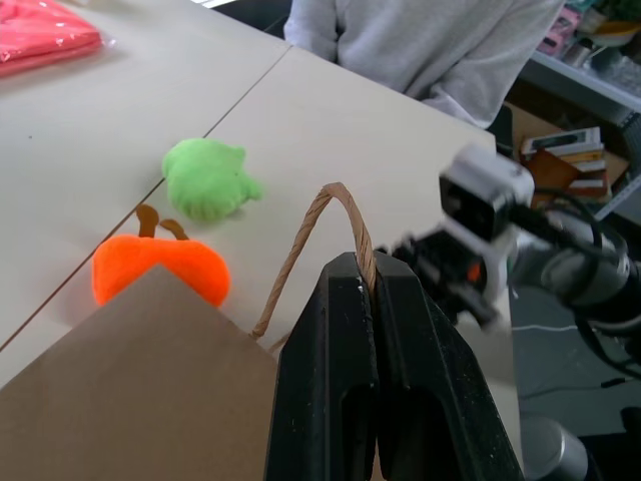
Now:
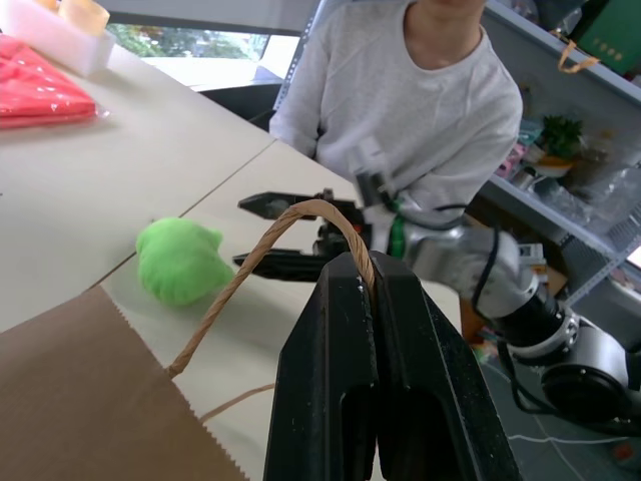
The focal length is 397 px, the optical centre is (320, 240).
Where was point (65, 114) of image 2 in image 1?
[72, 48]
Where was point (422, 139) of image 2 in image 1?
[452, 21]
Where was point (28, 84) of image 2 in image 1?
[30, 21]
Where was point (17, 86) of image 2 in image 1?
[20, 25]
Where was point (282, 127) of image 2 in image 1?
[298, 32]
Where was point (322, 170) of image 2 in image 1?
[345, 74]
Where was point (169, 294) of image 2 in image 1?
[200, 213]
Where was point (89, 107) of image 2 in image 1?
[94, 37]
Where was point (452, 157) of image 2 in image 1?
[487, 37]
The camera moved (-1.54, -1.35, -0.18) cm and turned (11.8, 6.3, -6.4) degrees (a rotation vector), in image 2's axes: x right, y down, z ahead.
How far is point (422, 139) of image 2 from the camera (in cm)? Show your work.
In image 1: (452, 21)
Lens distortion: small
Corrected for the turn = (452, 21) rotated by (-11.8, -6.3, 6.4) degrees = (413, 134)
Disparity in x = 413 - 422 = -9 px, too small to triangulate
Depth by eye ≈ 76.5 cm
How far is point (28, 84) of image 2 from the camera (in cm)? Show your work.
In image 1: (30, 21)
Lens distortion: small
Corrected for the turn = (30, 21) rotated by (-11.8, -6.3, 6.4) degrees = (13, 73)
Disparity in x = 13 - 28 = -15 px
Pixels from centre = 13 - 320 = -307 px
Depth = (focal length · move right - pixels from centre · move ahead) / disparity = (397 · (-1.54) - (-307) · (-0.18)) / (-15) = (-611.38 - 55.26) / (-15) = -666.64 / (-15) = 44.4 cm
